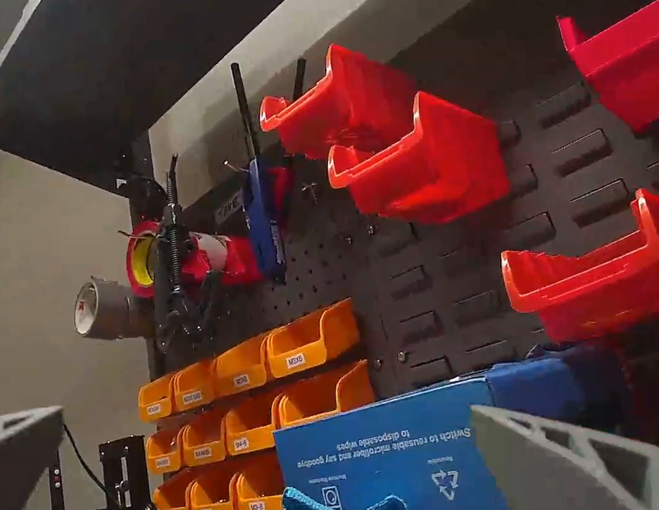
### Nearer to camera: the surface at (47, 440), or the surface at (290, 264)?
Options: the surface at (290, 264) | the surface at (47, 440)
the surface at (47, 440)

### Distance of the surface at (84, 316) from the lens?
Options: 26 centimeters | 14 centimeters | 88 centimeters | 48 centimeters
88 centimeters

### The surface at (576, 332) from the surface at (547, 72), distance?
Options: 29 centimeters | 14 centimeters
29 centimeters

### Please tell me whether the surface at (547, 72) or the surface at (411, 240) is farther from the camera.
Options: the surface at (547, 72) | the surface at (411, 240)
the surface at (411, 240)

